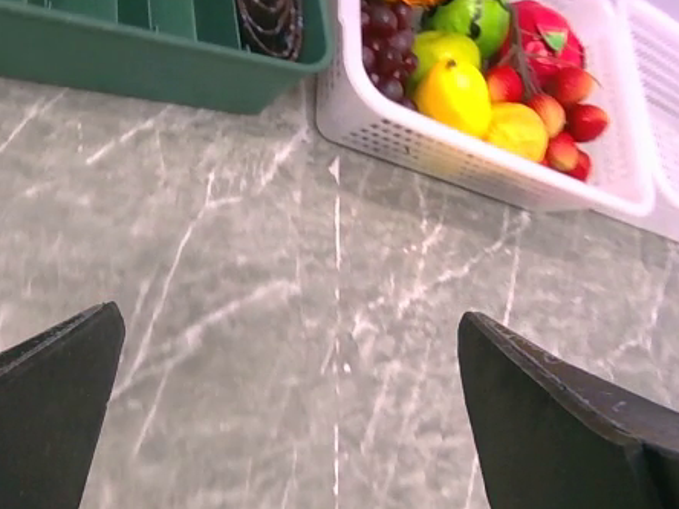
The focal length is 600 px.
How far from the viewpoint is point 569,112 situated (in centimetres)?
54.8

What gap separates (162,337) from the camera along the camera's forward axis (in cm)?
37.2

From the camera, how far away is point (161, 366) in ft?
1.203

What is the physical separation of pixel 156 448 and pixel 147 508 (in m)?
0.033

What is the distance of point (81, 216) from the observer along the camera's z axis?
365 mm

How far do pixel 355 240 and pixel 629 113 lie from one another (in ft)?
1.022

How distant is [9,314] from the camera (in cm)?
32.7

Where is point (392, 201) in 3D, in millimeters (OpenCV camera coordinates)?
(45, -46, 520)

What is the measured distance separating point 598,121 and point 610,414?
517 millimetres

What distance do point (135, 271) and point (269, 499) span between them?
16.9 centimetres

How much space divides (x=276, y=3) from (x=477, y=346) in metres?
0.338

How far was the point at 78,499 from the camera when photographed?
122 mm

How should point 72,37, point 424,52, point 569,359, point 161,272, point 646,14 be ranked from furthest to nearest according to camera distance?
point 646,14 > point 569,359 > point 424,52 > point 161,272 > point 72,37

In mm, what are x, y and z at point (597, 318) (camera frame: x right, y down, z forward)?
(270, 67, 639)

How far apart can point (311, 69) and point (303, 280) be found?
15.0 cm

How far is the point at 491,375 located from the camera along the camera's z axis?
123mm

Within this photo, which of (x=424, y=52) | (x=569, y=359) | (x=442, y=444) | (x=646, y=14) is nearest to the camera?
(x=442, y=444)

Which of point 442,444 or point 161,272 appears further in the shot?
point 442,444

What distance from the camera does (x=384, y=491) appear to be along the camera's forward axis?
0.432 meters

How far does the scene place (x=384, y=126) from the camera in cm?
43.9

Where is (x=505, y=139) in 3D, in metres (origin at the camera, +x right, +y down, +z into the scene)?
(0.133, -0.092, 0.486)

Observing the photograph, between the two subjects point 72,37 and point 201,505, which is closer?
point 72,37

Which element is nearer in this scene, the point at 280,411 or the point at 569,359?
the point at 280,411
